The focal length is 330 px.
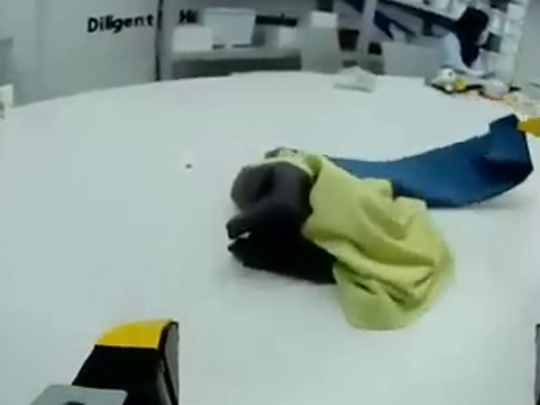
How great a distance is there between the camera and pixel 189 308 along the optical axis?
24.4cm

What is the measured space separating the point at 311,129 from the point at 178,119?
0.849 feet

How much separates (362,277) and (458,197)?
219 mm

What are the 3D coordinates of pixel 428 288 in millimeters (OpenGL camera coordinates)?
(124, -72, -240)

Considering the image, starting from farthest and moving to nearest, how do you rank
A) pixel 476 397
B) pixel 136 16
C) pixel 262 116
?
pixel 136 16
pixel 262 116
pixel 476 397

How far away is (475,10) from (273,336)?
2379 millimetres

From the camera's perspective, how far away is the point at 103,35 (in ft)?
6.682

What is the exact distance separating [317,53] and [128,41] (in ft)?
4.741

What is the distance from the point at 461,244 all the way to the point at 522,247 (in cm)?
8.2

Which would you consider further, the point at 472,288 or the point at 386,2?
the point at 386,2

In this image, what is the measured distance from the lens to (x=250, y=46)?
2.252m

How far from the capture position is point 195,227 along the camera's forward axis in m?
0.332

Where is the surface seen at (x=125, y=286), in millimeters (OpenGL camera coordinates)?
(-126, -70, -257)

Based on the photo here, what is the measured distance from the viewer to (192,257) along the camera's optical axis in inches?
11.54

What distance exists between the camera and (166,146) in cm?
50.4

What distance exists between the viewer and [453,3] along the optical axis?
2517mm

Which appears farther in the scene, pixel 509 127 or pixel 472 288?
pixel 509 127

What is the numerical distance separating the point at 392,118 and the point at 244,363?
645mm

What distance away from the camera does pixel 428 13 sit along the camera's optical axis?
2996mm

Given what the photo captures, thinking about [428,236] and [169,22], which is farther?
[169,22]

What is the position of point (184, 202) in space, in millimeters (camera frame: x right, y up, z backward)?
(-98, -1, -370)

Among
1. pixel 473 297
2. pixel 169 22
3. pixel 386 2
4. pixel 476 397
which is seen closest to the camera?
pixel 476 397

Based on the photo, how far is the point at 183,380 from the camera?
0.190m
